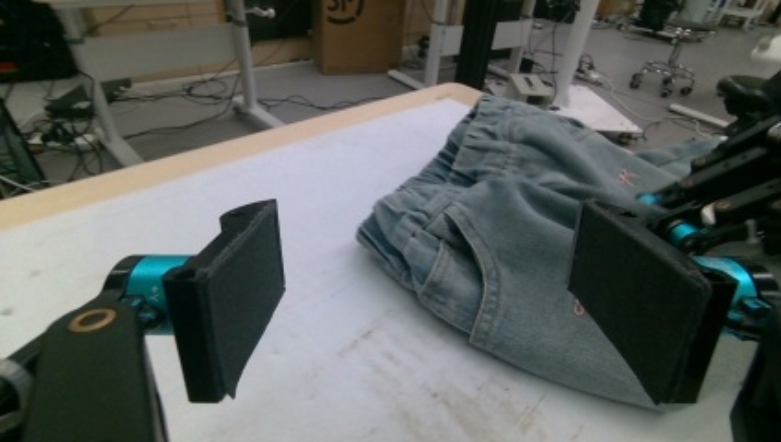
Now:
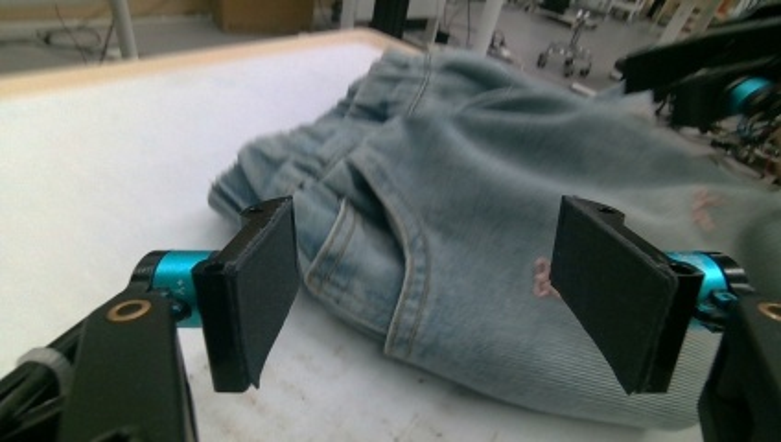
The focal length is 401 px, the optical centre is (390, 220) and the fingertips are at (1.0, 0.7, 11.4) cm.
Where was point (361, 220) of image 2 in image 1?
[458, 253]
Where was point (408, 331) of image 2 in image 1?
[484, 334]
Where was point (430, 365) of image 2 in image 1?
[498, 354]
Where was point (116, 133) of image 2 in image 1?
[289, 188]
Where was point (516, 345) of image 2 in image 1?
[556, 348]
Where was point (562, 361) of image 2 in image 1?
[588, 361]
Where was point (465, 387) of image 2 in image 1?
[522, 368]
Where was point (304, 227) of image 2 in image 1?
[415, 262]
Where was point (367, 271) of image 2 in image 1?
[457, 293]
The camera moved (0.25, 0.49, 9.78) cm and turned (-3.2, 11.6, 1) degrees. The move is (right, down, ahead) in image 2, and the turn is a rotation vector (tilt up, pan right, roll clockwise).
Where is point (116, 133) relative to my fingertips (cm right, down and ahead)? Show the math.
Match in image 1: (289, 188)
Lens distortion: small
Corrected for the turn = (289, 188) rotated by (3.2, -11.6, -1) degrees = (195, 165)
Disparity in x = 195 - 116 = 79 px
Pixels from centre = 195 - 390 = -195 px
Depth = (focal length · move right - pixels from centre · move ahead) / disparity = (401 · 0.25 - (-195) · 9.78) / 79 = (100.25 - (-1907.1)) / 79 = 2007.35 / 79 = 25.4 cm
Right of the camera ≈ -17.5 cm
Down from the camera ≈ -5.6 cm
Offset = (right, down, depth) - fingertips = (-17.5, -5.6, 25.4) - (1.0, 0.7, 11.4) = (-18.5, -6.3, 14.0) cm
Between the fingers? no
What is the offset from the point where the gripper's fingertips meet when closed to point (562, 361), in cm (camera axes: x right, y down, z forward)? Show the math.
Match in image 1: (588, 361)
Lens distortion: small
Corrected for the turn = (588, 361) rotated by (3.2, -11.6, -1) degrees = (495, 325)
Disparity in x = 495 - 562 = -67 px
Pixels from centre = 495 - 390 = 105 px
Depth = (focal length · move right - pixels from centre · move ahead) / disparity = (401 · 0.25 - 105 · 9.78) / (-67) = (100.25 - 1026.9) / (-67) = -926.65 / (-67) = 13.8 cm
Right of the camera = (x - centre x) · depth / focal length = (562 - 390) · 13.8 / 401 = 5.9 cm
Down from the camera = (y - centre y) · depth / focal length = (361 - 220) · 13.8 / 401 = 4.9 cm
Offset = (right, down, depth) - fingertips = (5.9, 4.9, 13.8) - (1.0, 0.7, 11.4) = (4.9, 4.2, 2.4) cm
Between the fingers? no
